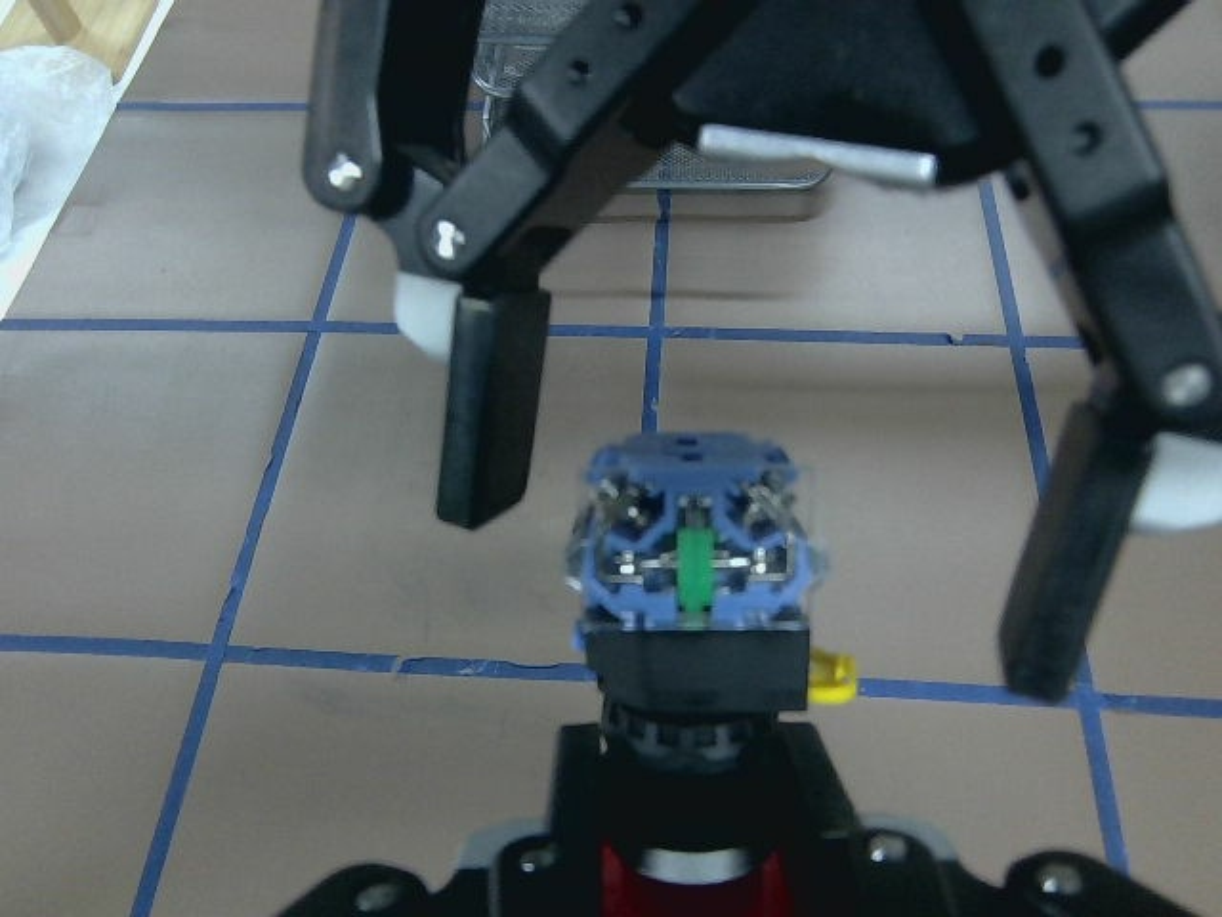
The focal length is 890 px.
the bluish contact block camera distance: 12.4 centimeters.
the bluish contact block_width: 3.3 centimeters.
